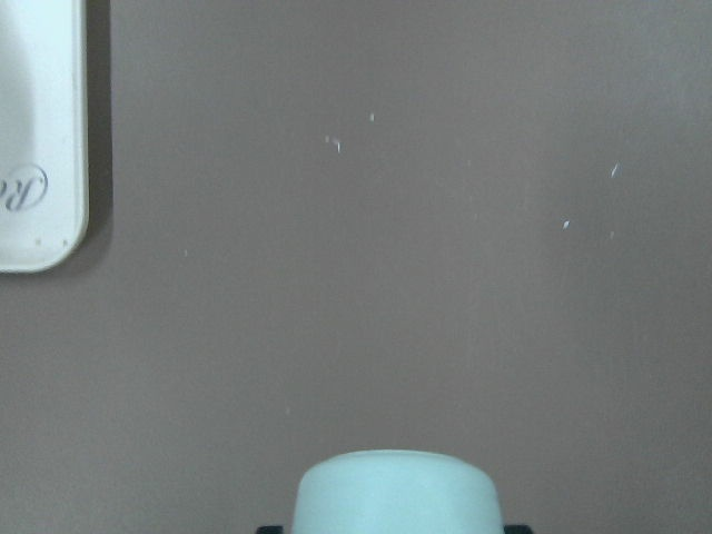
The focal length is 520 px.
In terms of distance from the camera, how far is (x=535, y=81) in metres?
0.293

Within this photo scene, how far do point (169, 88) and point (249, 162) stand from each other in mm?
63

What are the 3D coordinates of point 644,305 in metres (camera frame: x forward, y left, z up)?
(0.301, -0.168, -0.021)

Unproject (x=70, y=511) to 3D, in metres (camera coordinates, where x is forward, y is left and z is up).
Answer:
(0.316, 0.175, -0.148)

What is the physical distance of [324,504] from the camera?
13.0cm

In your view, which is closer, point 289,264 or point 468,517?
point 468,517

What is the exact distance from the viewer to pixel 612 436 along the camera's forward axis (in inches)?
12.05

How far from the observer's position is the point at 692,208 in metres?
0.296

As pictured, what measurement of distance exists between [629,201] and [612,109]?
0.175 ft

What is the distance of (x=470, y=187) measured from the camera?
299mm

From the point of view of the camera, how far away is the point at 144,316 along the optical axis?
30.8 centimetres

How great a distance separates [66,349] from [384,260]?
0.198m

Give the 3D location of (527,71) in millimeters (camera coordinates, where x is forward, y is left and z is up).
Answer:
(293, -97, 112)

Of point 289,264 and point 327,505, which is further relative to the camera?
point 289,264

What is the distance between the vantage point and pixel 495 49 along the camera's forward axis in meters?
0.293

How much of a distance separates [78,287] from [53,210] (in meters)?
0.047

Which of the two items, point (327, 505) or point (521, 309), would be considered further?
point (521, 309)

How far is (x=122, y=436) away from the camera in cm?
31.2

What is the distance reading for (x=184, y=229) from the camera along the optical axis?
11.99 inches

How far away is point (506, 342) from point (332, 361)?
0.103m

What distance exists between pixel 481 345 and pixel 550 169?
109mm
